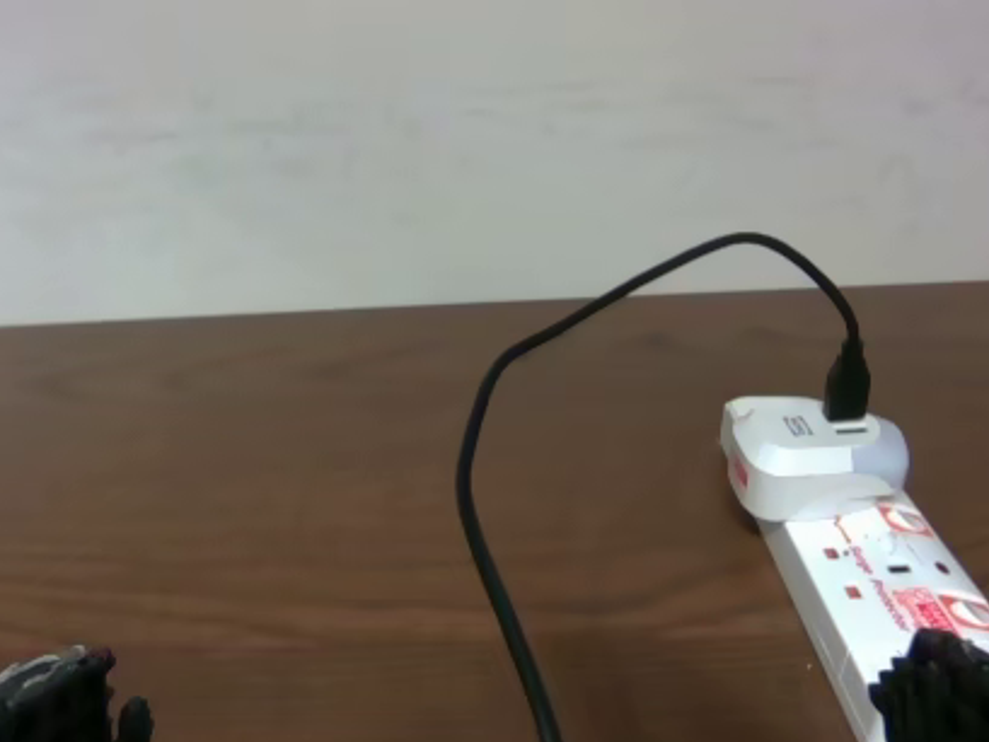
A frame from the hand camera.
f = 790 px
1. Tell me the distance between the camera and the socket located at (876,581).
30.2 centimetres
2. Does the white adapter located at (816,448) lie on the left-hand or right-hand side of the gripper?
Right
3. What's the left-right separation from the fingertips to the socket located at (876,581)?
15.2 centimetres right
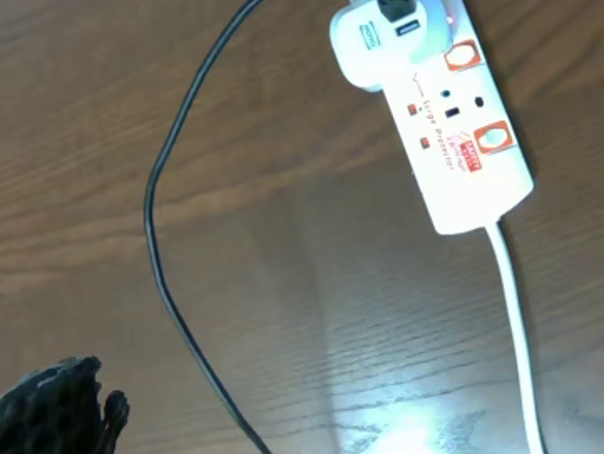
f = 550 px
4. Tell me the distance between the camera and the white adapter located at (370,39).
31.4 centimetres
5. Does the socket located at (445,101) lie on the left-hand or right-hand side of the gripper?
Right
6. What's the left-right separation from the fingertips to the white adapter located at (370,39)?
1.1 centimetres right
